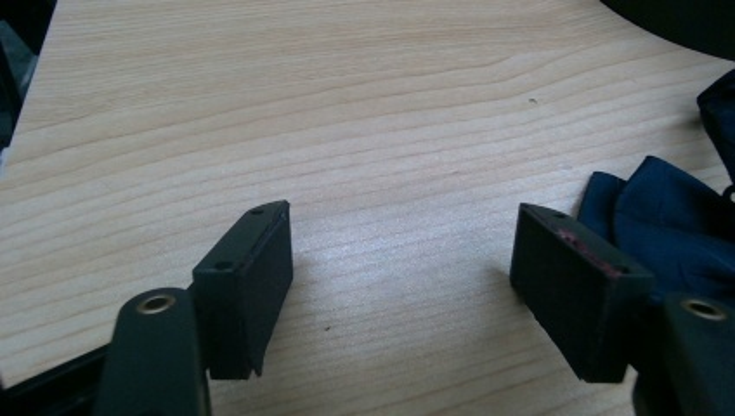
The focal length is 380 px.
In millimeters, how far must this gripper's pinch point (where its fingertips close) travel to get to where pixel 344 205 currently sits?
19

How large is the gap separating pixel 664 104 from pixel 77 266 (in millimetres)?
206

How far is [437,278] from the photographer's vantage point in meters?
0.106

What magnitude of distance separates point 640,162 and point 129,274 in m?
0.165

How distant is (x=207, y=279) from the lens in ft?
0.207

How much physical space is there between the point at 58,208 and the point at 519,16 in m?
0.192

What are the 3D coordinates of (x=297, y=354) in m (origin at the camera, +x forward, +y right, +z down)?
(0.096, -0.018, 0.037)

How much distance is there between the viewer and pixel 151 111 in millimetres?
136

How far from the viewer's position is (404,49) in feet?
0.507

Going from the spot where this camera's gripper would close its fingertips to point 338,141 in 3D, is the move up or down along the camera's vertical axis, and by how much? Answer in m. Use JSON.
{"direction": "up", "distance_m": 0.031}

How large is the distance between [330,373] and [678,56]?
0.183 m

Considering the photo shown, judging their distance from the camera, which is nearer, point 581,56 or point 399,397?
point 399,397

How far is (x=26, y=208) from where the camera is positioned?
116mm

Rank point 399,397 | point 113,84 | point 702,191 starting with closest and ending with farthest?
point 399,397 < point 702,191 < point 113,84

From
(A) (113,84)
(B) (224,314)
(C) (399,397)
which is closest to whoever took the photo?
(B) (224,314)

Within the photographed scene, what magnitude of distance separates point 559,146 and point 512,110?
2.1cm

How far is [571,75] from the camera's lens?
0.485 feet

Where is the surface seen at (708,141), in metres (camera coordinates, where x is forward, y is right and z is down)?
(0.132, 0.120, -0.024)

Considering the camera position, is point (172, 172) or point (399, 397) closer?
point (399, 397)

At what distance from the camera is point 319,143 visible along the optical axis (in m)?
0.130

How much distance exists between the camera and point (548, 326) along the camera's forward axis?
0.258 ft

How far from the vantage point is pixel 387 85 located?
0.473 ft

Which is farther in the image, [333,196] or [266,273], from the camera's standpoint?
[333,196]

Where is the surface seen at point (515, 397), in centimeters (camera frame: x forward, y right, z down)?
(9.1, 3.6, 4.6)

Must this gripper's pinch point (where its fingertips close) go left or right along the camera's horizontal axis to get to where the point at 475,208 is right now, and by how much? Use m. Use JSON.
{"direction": "right", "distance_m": 0.024}

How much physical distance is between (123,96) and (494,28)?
153mm

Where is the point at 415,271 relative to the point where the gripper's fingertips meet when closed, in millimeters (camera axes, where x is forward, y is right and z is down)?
(-6, 4, 10)
